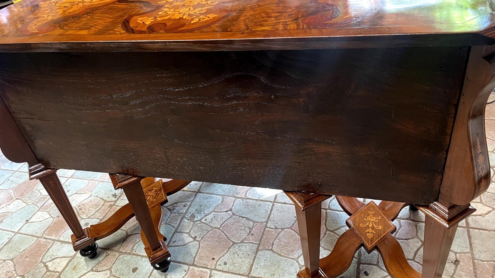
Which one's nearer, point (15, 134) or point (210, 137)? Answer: point (210, 137)
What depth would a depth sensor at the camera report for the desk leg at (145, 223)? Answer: 128.0 cm
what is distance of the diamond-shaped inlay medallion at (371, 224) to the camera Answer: 132.9 cm
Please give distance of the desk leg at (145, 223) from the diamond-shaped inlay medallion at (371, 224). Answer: 65.2 cm
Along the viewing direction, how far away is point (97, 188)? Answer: 176.6 cm
